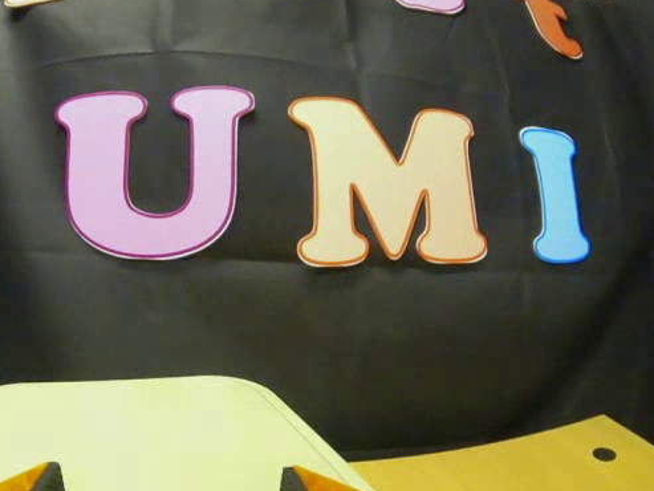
(1) Depth reading at the spot at pixel [86, 377]? [cm] Format: JSON
Solution: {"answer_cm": 58.0}
(2) what depth is the spot at pixel [430, 332] at
[cm] Format: JSON
Solution: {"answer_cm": 69.9}
(3) farther from camera: the spot at pixel [250, 242] or the pale green desktop bin located at [139, 483]? Format: JSON
Solution: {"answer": "spot at pixel [250, 242]"}
(4) Looking at this photo, what's the depth of the spot at pixel [185, 137]? [cm] Format: JSON
Solution: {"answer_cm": 59.4}
